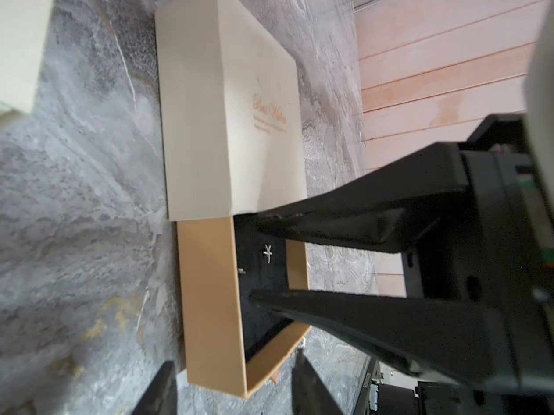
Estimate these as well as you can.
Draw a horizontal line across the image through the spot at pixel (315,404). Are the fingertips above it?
yes
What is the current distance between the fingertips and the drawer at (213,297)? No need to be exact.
3 centimetres
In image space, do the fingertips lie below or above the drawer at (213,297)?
below
